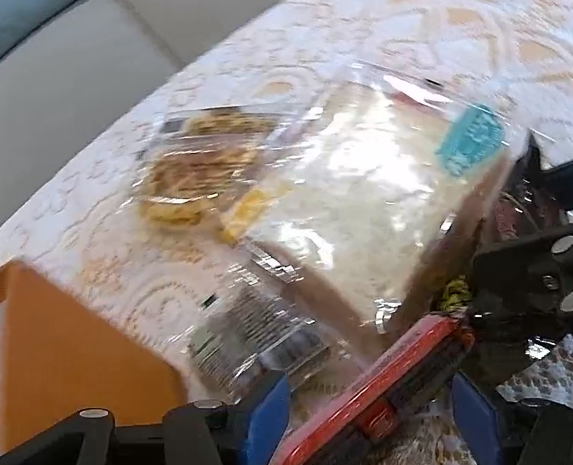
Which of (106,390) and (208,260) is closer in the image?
(106,390)

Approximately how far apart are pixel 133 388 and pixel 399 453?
0.377 ft

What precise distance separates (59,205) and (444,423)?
1.141 ft

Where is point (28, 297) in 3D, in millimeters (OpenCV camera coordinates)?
(-96, 22, 176)

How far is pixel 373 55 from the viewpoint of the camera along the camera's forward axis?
34.9cm

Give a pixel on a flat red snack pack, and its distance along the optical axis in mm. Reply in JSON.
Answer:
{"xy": [367, 406], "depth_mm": 163}

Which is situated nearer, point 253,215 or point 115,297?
point 253,215

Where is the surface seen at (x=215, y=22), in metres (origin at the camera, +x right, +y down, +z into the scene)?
(-0.079, -0.218, 0.512)

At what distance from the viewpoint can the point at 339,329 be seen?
21.4cm

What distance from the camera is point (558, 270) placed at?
0.11 meters

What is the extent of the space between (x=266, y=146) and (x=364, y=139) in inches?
2.55

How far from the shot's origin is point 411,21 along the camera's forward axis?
358mm

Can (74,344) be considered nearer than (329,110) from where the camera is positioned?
Yes

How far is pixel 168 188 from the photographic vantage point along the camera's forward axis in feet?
1.01

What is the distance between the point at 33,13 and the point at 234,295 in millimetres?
707

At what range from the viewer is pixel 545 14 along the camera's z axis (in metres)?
0.31

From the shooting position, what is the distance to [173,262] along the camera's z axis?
310 mm

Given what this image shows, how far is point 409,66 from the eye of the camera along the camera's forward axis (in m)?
0.33
